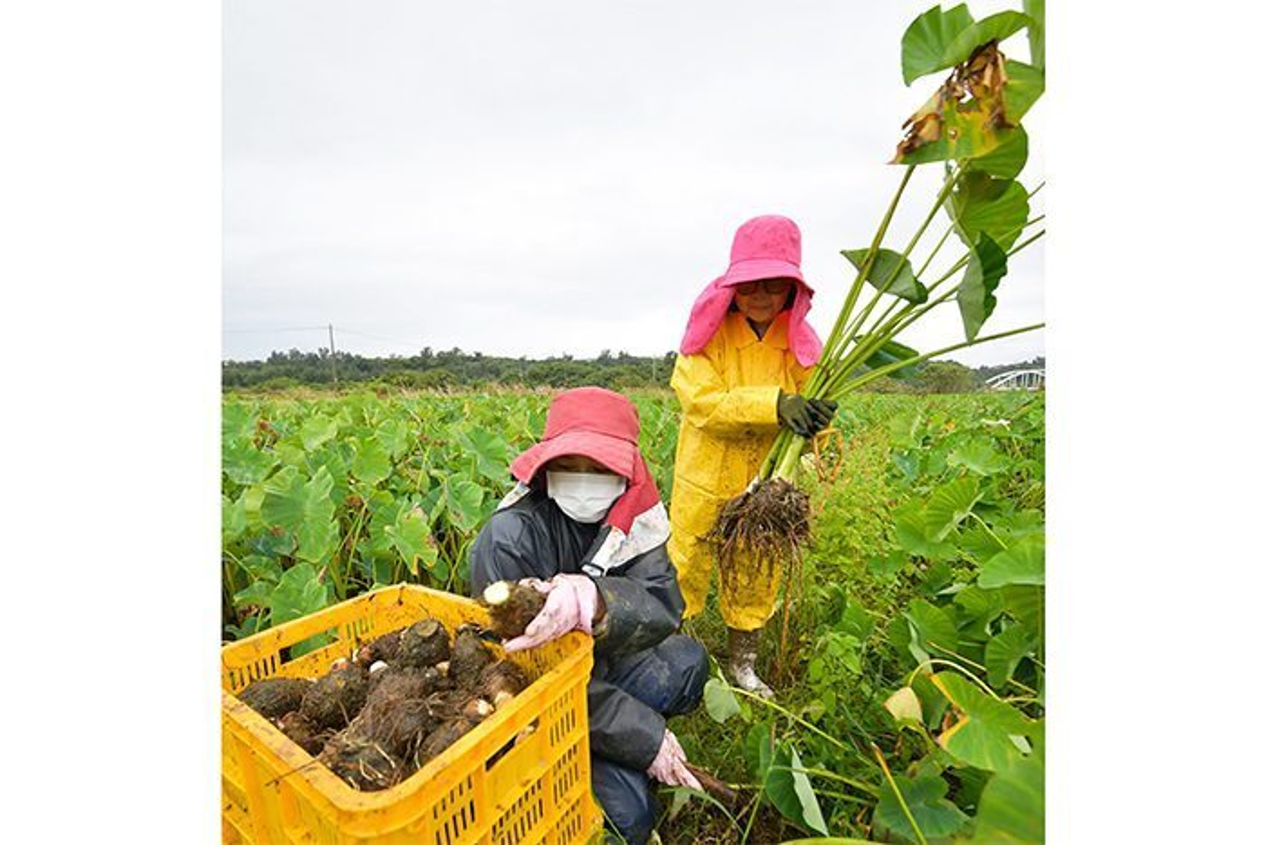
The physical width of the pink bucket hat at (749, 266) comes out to 0.30 m.
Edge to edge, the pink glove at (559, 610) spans 0.13 m.
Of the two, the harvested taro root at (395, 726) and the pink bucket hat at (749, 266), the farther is the pink bucket hat.
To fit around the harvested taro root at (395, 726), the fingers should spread 0.09 m.
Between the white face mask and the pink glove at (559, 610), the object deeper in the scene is the white face mask.
